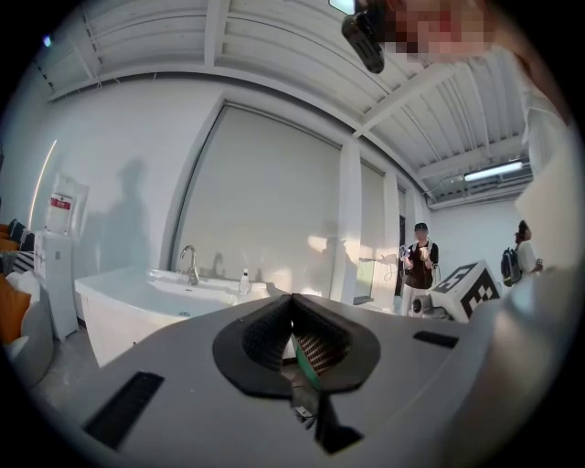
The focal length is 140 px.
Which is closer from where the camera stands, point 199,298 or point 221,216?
point 199,298

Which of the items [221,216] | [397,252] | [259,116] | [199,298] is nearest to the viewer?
[199,298]

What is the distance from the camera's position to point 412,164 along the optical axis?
6.452 ft

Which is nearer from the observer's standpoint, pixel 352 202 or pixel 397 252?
pixel 352 202

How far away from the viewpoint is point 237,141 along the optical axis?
1.14 m

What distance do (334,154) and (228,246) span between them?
167.1 centimetres

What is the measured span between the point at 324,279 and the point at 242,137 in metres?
1.68

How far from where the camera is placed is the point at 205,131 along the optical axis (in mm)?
959

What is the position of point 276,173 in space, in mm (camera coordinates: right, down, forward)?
(-146, -576, 1277)

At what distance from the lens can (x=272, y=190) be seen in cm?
124.7

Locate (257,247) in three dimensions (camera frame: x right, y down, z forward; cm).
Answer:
(-29.1, 13.0, 114.7)

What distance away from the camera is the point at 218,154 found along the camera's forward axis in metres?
1.06

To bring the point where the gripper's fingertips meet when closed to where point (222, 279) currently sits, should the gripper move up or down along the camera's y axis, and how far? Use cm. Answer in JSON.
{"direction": "down", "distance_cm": 32.7}

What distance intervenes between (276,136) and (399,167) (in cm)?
233.8

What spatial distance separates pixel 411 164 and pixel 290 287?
3024 millimetres

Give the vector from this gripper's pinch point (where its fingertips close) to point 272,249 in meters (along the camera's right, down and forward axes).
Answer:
(-0.172, 0.098, 1.090)

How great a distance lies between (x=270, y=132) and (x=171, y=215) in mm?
1241

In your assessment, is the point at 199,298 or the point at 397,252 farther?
the point at 397,252

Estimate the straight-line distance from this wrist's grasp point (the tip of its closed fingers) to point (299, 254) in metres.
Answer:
1.20

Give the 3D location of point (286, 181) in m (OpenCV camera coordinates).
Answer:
(-0.048, -0.502, 1.312)

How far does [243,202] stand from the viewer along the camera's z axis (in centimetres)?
113.0

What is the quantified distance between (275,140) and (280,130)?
0.17 m

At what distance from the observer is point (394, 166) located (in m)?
1.96

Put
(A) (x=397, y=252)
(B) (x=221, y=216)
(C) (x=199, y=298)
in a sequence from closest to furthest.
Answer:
(C) (x=199, y=298) → (B) (x=221, y=216) → (A) (x=397, y=252)

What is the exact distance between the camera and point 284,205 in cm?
128.2

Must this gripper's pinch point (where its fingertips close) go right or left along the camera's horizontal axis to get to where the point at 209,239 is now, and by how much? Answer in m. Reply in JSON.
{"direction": "left", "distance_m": 0.656}

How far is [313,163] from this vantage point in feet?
4.82
